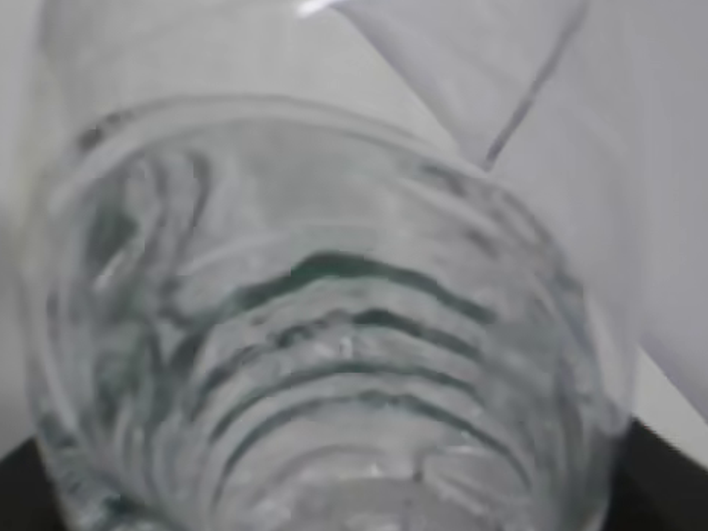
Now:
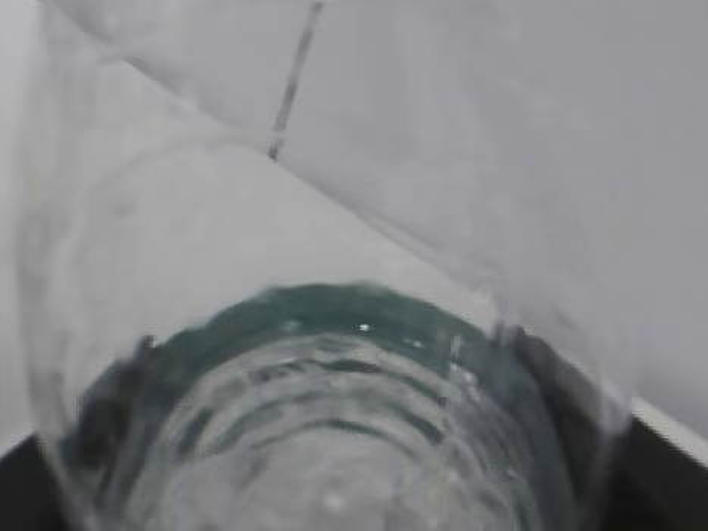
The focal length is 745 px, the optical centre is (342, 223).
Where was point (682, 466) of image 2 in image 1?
on the gripper
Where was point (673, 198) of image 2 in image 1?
out of view
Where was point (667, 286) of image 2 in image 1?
out of view
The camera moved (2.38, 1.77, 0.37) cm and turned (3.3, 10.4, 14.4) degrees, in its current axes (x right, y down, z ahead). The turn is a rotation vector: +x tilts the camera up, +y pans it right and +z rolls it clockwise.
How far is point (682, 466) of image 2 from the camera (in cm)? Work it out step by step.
Same point in image 1: it moves with the camera, so can't triangulate
Estimated depth ≈ 8.2 cm
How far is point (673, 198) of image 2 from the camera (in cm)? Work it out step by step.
Same point in image 1: out of view, so can't triangulate
Estimated depth ≈ 36.1 cm
